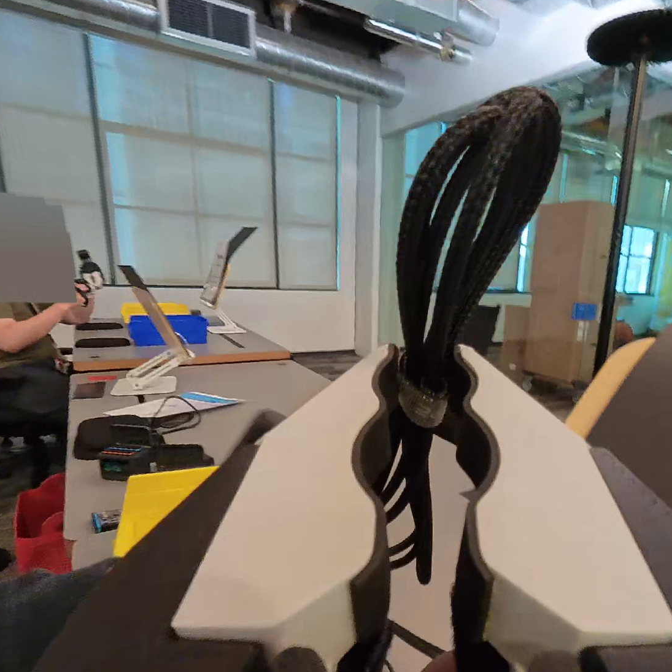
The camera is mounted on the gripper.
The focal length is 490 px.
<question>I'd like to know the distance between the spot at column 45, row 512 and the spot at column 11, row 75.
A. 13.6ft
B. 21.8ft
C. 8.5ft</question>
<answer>A. 13.6ft</answer>
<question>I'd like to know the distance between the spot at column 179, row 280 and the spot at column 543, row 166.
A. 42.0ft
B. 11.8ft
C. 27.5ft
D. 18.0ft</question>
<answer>D. 18.0ft</answer>
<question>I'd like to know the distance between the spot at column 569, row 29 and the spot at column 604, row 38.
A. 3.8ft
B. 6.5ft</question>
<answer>B. 6.5ft</answer>
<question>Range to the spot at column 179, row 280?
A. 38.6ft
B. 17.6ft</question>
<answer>B. 17.6ft</answer>
